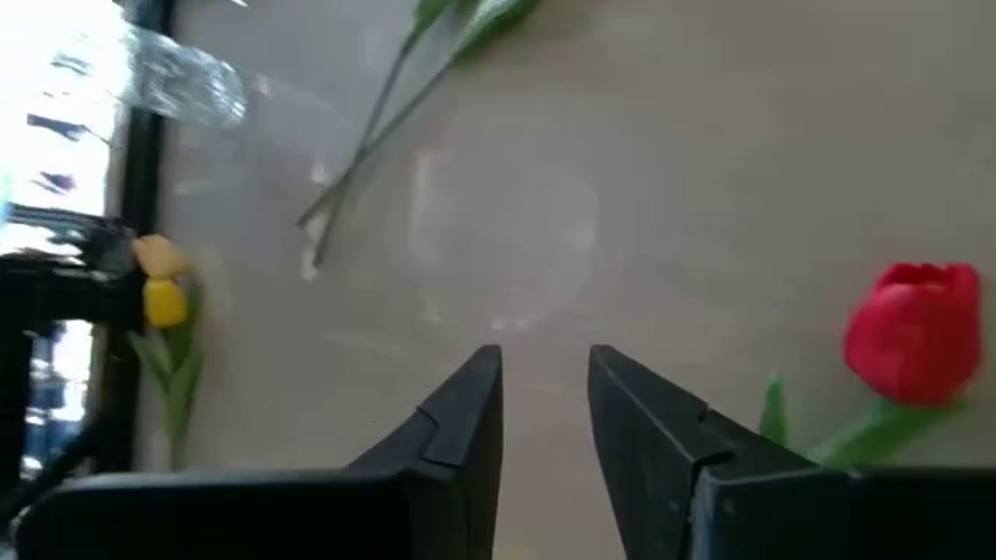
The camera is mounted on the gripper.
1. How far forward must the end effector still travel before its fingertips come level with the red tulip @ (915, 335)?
1.9 inches.
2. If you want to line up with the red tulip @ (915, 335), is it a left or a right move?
Right.
